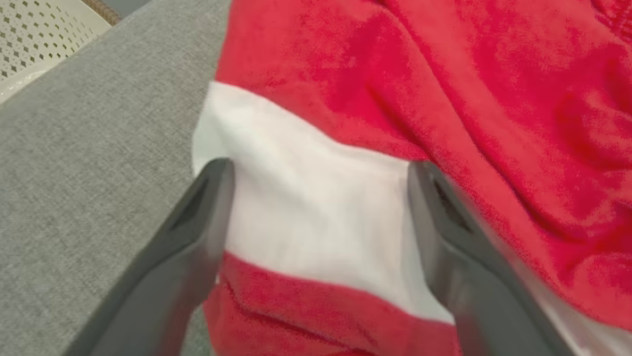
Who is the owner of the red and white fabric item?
The photo does not show who owns the red and white fabric item.

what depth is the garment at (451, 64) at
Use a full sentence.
From the viewpoint of this photo, the garment at (451, 64) is 11.9 centimeters away.

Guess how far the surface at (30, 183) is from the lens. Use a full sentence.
The surface at (30, 183) lies at roughly 15.0 centimeters from the camera.

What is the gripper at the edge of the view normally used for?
Grasping and holding objects

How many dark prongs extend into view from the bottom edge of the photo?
There are two dark prongs extending into view.

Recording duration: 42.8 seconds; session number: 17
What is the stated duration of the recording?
42.8 seconds

